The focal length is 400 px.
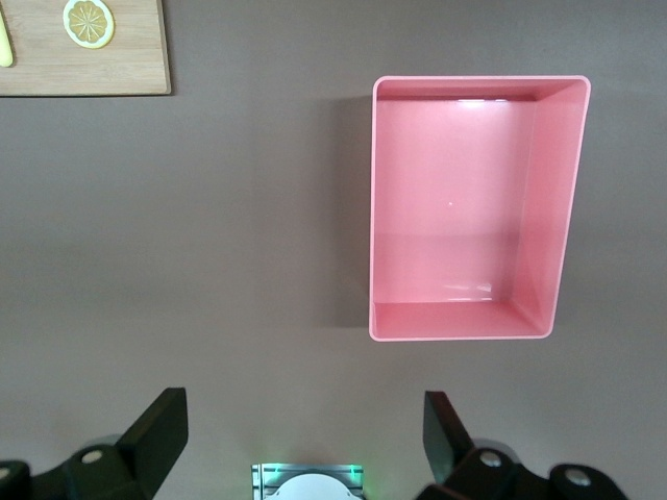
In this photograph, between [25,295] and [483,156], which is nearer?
[483,156]

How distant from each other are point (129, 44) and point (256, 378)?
50.7cm

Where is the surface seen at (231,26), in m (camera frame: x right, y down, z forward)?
(-0.133, -0.287, 0.510)

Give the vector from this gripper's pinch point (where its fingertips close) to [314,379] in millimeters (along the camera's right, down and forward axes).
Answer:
(-25, 148, 490)

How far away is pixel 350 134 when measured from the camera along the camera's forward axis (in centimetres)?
55.0

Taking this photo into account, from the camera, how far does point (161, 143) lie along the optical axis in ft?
1.799

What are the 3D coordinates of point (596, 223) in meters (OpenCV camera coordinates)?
(0.383, -0.041, 0.587)

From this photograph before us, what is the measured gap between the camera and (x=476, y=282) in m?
0.610

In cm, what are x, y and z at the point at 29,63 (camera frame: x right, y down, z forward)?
(-38.8, -23.9, 50.7)

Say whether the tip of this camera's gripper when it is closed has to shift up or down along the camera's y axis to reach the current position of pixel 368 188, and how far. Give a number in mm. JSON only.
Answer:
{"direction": "up", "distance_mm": 150}

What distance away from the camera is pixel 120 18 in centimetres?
49.2

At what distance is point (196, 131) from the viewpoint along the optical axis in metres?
0.545

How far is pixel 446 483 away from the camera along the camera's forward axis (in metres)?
0.093

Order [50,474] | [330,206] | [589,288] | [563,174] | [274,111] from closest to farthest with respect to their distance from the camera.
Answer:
[50,474]
[563,174]
[274,111]
[330,206]
[589,288]

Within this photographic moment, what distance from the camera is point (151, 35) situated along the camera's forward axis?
0.499 meters

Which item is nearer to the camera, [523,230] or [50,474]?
[50,474]

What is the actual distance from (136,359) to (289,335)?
9.81 inches

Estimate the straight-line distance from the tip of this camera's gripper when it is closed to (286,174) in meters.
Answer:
0.437

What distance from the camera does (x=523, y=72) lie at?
0.530 metres

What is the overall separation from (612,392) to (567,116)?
47.7cm

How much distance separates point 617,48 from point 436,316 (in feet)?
1.397

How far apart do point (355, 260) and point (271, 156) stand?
0.192 m

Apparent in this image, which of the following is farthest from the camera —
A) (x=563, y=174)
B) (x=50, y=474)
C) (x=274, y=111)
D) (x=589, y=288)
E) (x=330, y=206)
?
(x=589, y=288)

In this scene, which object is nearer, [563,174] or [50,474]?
[50,474]

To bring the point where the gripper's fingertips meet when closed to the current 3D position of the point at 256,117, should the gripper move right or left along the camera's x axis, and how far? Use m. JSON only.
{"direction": "left", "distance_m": 0.096}

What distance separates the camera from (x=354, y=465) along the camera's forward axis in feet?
2.309

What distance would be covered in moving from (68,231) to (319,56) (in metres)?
0.434
